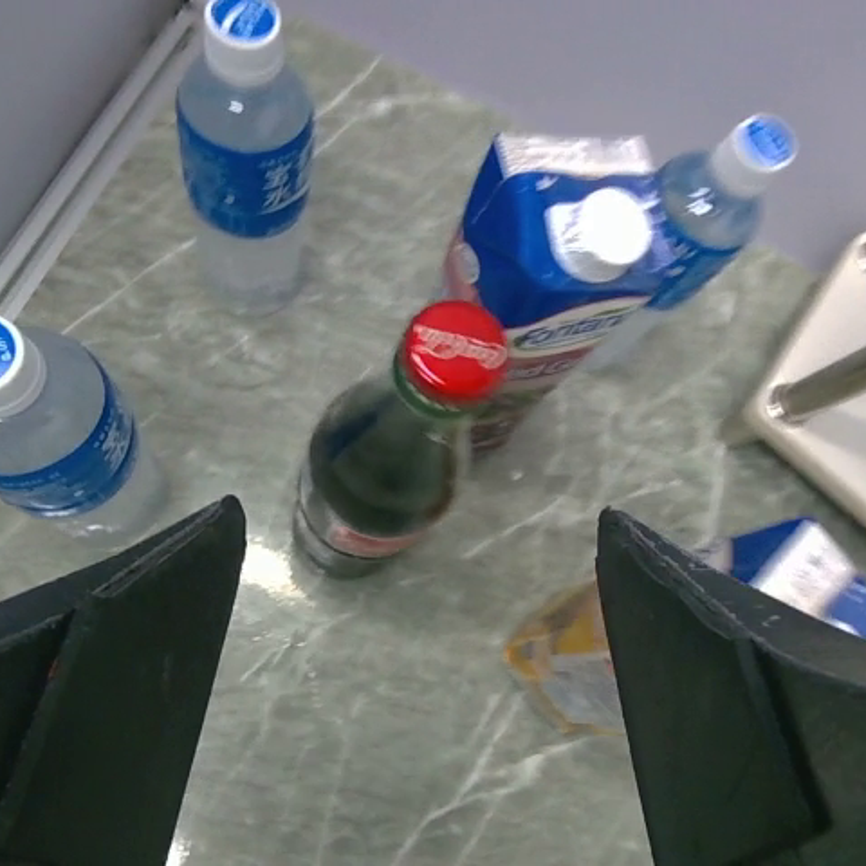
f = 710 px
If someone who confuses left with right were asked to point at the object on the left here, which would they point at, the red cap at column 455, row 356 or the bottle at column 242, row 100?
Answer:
the red cap
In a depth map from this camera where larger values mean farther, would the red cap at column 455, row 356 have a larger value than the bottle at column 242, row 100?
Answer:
no
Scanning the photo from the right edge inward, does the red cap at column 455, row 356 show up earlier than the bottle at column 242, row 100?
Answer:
yes
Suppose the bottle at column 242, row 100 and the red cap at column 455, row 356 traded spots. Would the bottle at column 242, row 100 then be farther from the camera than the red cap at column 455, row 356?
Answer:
no
